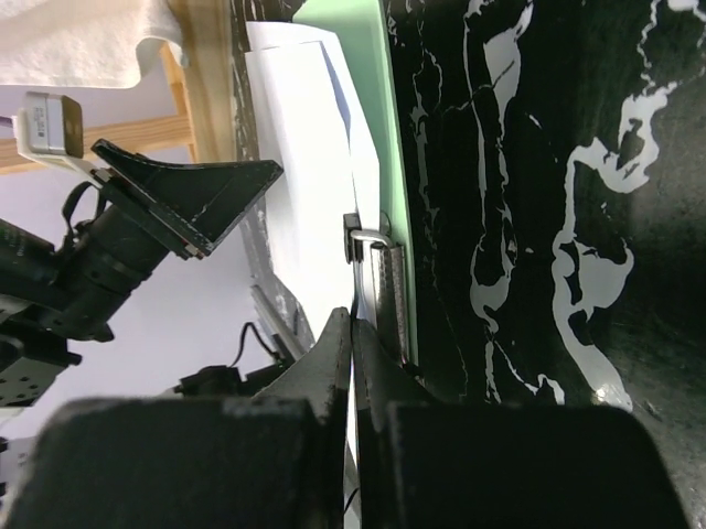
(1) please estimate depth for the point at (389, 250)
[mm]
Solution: 128 mm
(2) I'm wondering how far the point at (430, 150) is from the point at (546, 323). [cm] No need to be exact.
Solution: 7 cm
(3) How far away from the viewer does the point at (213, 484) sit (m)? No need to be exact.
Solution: 0.03 m
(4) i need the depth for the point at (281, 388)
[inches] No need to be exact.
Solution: 3 in
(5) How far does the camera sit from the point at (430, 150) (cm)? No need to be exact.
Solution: 16 cm
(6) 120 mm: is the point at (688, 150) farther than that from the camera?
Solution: no
